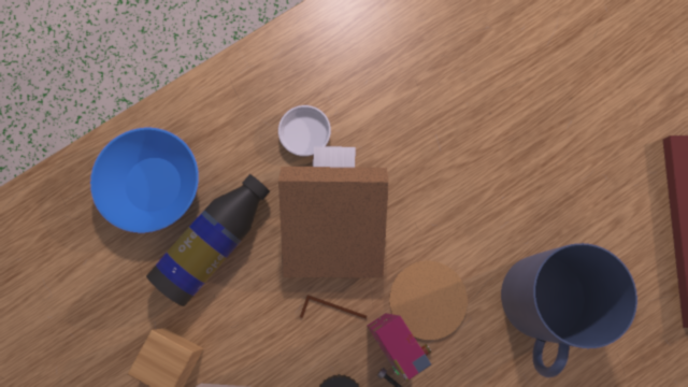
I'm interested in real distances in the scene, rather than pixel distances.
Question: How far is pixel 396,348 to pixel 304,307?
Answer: 181mm

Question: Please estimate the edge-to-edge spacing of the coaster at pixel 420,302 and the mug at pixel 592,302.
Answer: 38mm

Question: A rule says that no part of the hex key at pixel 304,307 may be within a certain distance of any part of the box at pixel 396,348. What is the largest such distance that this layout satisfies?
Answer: 6mm

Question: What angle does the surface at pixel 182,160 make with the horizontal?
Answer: 47 degrees

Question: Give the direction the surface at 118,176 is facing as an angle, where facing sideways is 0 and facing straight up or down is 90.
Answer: 46 degrees

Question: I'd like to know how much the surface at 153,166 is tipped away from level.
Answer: 0 degrees

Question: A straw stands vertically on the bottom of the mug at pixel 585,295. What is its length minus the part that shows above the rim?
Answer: 111mm

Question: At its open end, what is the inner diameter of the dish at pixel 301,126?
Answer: 56mm

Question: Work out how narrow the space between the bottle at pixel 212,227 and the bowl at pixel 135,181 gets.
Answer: 14mm

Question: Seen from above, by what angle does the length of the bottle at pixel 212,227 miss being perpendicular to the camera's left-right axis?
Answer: 37 degrees

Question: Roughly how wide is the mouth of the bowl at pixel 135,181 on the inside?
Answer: 112mm

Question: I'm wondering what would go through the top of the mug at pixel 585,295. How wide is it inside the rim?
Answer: 92mm

